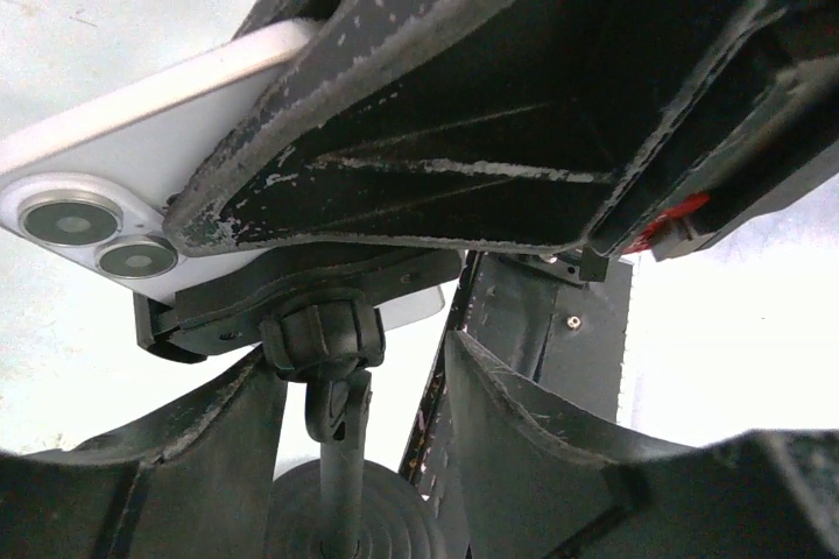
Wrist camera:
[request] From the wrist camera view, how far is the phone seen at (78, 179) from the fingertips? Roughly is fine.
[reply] ~0.09m
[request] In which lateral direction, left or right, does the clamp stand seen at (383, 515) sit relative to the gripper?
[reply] right
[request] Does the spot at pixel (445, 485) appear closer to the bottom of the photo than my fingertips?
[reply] yes
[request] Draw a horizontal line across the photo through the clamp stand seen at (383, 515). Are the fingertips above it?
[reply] yes
